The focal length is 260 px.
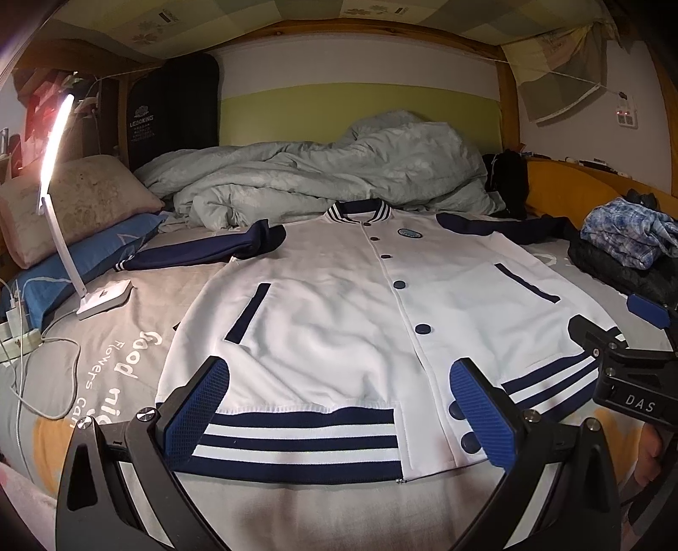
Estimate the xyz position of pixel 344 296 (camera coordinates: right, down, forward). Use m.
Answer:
(0.009, 0.018, 0.361)

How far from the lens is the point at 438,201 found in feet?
2.58

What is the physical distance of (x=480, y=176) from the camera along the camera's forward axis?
775mm

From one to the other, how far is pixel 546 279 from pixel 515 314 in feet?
0.46

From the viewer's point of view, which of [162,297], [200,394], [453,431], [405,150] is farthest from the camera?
[405,150]

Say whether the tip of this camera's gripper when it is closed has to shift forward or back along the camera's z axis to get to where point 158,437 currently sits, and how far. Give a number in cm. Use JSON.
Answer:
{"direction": "back", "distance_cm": 7.6}

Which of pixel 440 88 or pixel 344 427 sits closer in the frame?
pixel 344 427

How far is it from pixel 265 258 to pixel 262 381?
34.9 centimetres

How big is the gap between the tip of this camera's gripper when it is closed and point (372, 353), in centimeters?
12.3

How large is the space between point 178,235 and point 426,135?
35.21 inches

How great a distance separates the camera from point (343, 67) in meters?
0.88

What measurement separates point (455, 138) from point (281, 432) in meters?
0.92

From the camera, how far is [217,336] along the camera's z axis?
27.4cm

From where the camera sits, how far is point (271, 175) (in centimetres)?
72.6

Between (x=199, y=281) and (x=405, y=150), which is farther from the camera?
(x=405, y=150)

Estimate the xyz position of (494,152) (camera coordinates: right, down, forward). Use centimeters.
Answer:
(84.5, -70.6, 109.1)

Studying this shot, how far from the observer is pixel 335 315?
0.32 meters

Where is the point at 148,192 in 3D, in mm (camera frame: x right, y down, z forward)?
(-718, -347, 755)

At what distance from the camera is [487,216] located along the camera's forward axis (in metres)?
0.73

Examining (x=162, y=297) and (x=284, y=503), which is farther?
(x=162, y=297)

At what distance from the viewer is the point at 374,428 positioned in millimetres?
171

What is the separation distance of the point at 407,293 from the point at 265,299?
0.652 feet

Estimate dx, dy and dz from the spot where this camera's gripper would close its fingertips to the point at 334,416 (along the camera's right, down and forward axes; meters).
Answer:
(-0.002, 0.067, 0.052)

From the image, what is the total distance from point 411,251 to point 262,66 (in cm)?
109.2

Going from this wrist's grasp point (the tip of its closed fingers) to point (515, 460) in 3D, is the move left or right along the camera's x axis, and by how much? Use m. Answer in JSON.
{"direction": "right", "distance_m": 0.048}

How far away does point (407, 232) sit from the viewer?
0.62 m

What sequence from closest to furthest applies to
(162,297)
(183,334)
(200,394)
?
(200,394), (183,334), (162,297)
